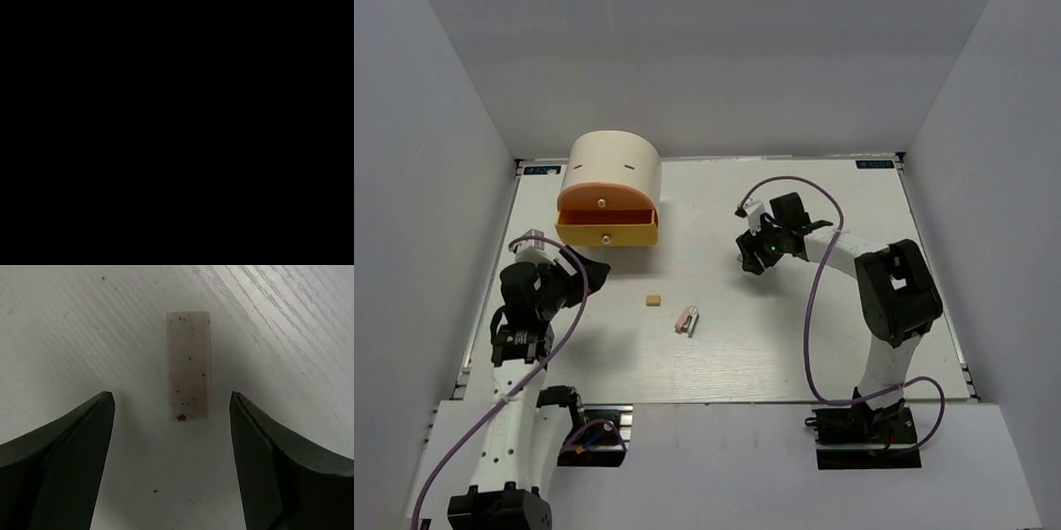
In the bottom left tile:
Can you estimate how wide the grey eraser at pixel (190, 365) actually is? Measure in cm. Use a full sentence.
The estimated width of the grey eraser at pixel (190, 365) is 2 centimetres.
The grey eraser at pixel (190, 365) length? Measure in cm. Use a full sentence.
The longest side of the grey eraser at pixel (190, 365) is approximately 5 centimetres.
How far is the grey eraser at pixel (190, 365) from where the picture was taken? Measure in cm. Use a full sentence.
The distance between the lens and the grey eraser at pixel (190, 365) is 16 centimetres.
